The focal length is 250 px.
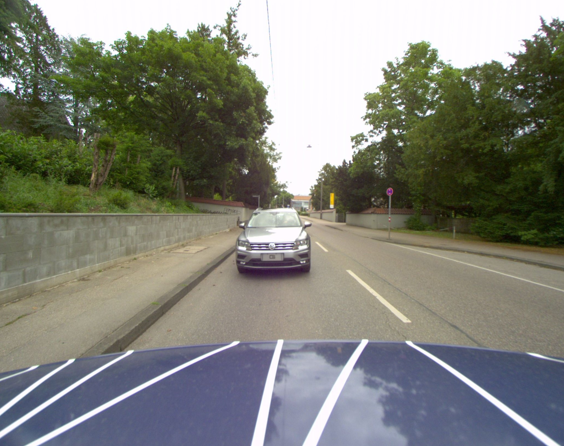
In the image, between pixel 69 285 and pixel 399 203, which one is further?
pixel 399 203

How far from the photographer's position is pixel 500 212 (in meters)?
14.0

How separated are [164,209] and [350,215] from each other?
918 inches

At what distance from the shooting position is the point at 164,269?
256 inches

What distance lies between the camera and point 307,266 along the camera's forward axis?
5.70 m

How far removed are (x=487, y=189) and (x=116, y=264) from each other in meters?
17.4

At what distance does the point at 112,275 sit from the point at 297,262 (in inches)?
165

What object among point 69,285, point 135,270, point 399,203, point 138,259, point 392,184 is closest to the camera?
point 69,285

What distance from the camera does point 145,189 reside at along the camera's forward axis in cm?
1201

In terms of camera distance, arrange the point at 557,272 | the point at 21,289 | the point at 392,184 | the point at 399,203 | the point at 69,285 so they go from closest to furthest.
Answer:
1. the point at 21,289
2. the point at 69,285
3. the point at 557,272
4. the point at 399,203
5. the point at 392,184

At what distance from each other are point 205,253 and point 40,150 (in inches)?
248

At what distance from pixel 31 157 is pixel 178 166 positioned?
7.75 meters

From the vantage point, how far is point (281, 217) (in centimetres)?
725

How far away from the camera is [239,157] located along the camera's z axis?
1819cm

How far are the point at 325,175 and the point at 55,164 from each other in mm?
56948

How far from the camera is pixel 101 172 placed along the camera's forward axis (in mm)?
8769

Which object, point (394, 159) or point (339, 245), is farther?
point (394, 159)

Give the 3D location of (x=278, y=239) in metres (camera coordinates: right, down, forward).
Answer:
(-0.07, 0.37, 5.90)

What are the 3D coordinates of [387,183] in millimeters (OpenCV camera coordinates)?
(10845, -4099, 25643)

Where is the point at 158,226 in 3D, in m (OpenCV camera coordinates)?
(-3.92, 0.11, 7.95)

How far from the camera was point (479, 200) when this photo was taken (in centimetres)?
1417

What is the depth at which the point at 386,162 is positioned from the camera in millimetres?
23331
